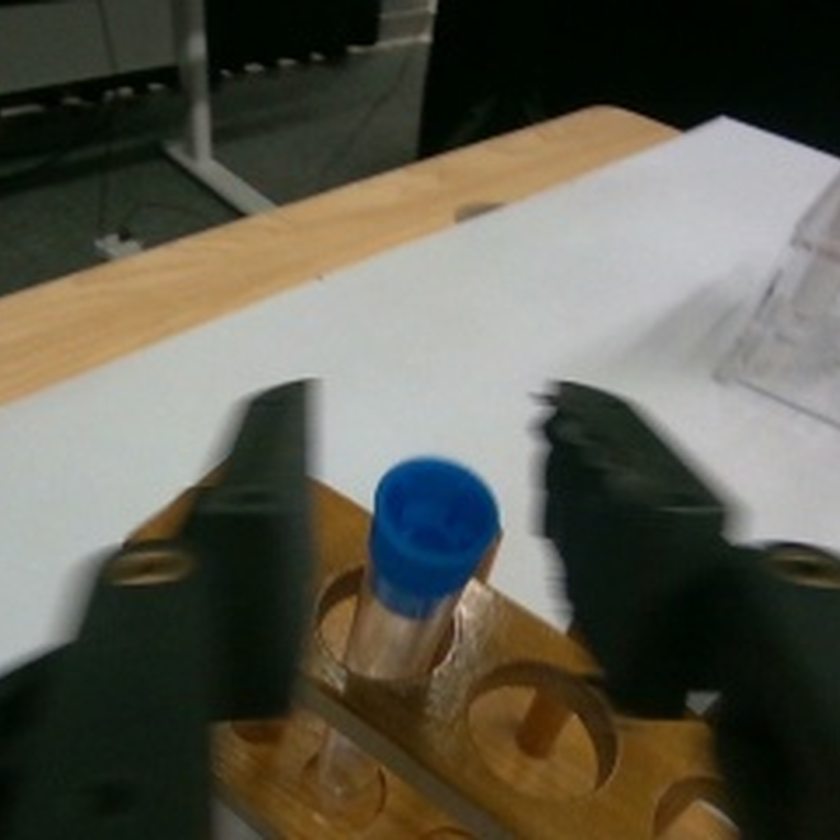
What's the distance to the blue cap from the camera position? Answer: Approx. 10.0 centimetres
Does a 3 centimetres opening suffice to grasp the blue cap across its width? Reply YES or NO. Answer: YES
